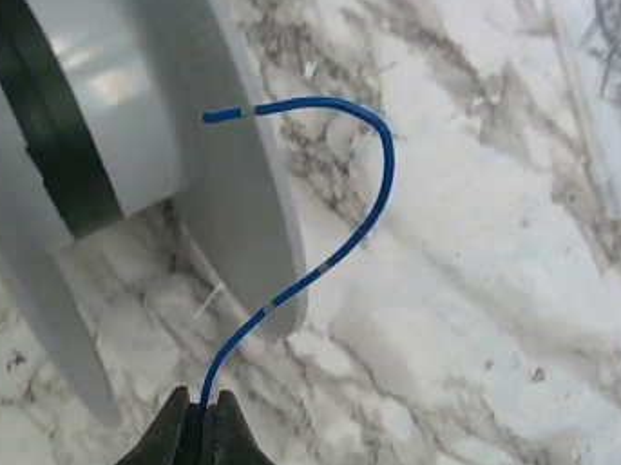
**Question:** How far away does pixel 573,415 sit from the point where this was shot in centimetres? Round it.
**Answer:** 35cm

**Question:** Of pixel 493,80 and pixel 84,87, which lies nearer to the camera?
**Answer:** Pixel 84,87

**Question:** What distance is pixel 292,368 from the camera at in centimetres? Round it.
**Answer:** 33cm

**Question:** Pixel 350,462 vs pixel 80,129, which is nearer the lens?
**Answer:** Pixel 80,129

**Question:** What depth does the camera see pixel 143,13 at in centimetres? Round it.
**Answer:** 20cm

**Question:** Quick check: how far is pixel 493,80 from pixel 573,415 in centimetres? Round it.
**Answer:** 17cm

